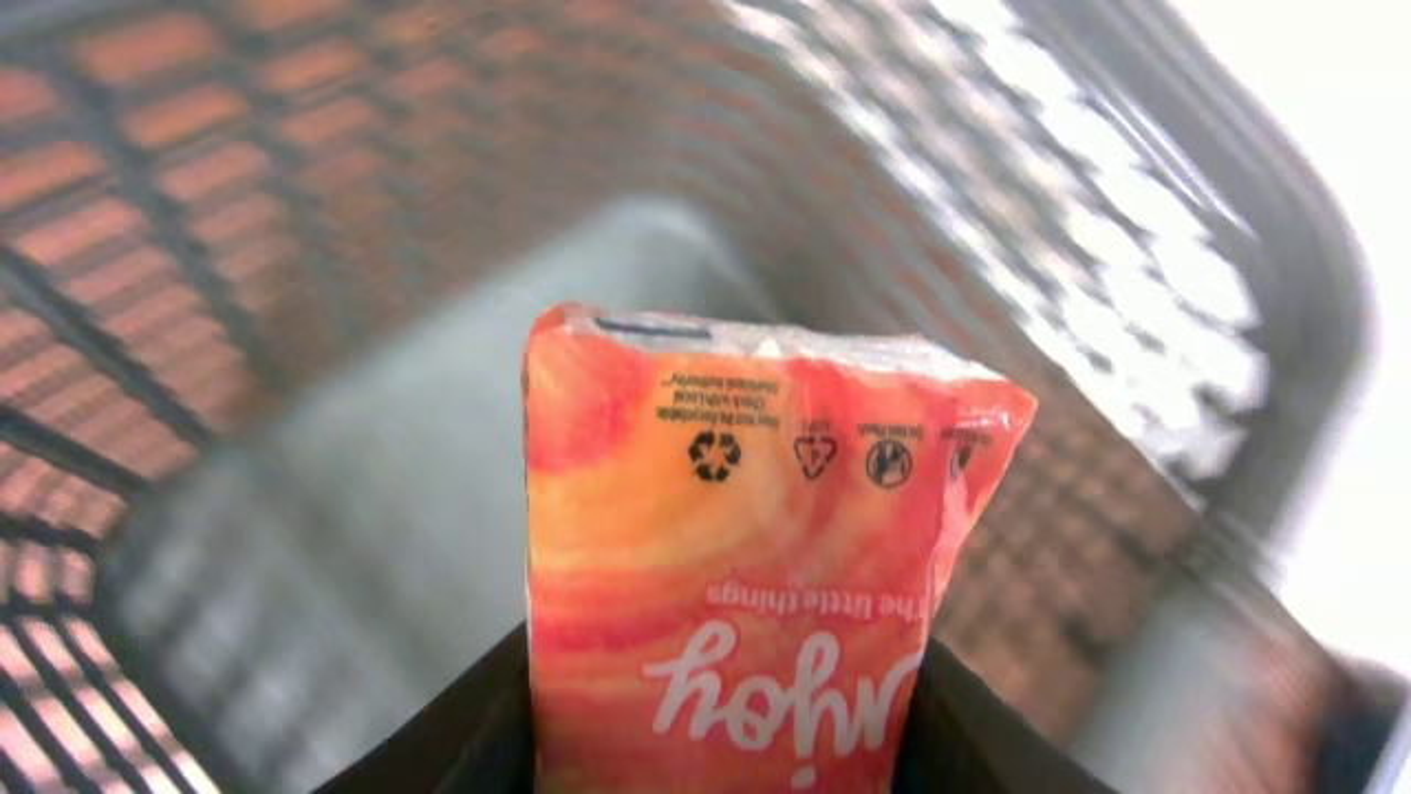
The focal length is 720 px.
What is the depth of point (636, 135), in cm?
37.6
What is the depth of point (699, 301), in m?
0.44
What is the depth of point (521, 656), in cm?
8.0
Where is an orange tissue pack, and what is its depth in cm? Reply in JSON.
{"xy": [766, 462], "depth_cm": 6.8}
